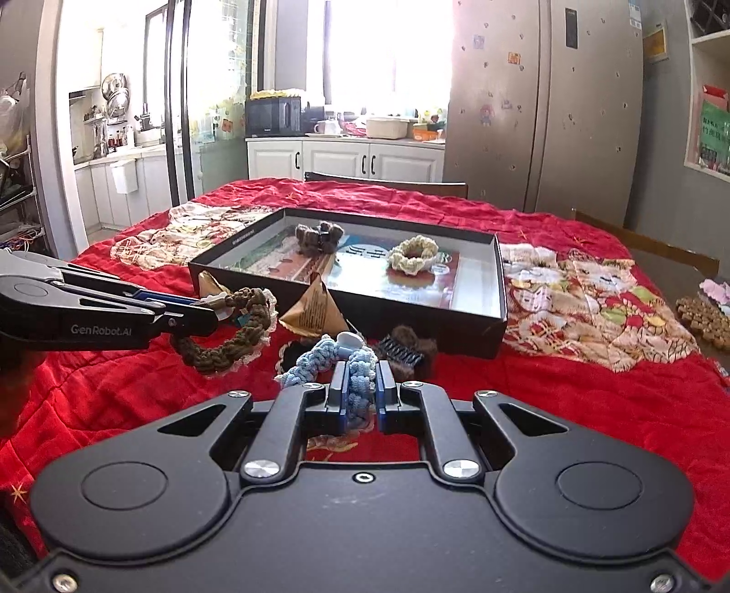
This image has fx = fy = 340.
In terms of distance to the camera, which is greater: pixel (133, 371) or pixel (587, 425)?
pixel (133, 371)
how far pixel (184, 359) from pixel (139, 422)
approx. 0.068 metres
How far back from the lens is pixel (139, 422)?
approx. 0.190 metres
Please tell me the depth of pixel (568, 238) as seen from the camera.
approx. 0.532 metres
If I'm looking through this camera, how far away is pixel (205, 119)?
approx. 1.855 metres
